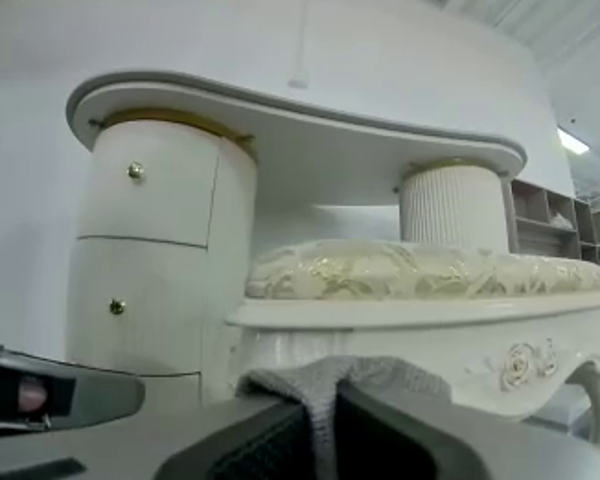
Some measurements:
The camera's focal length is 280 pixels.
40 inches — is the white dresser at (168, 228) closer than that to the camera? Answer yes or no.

yes

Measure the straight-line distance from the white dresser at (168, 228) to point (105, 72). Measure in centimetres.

30.2 centimetres

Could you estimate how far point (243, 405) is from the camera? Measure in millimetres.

90 millimetres

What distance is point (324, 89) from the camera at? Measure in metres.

1.146 metres

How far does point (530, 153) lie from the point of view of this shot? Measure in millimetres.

1352 millimetres

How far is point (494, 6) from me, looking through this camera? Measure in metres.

1.493 metres

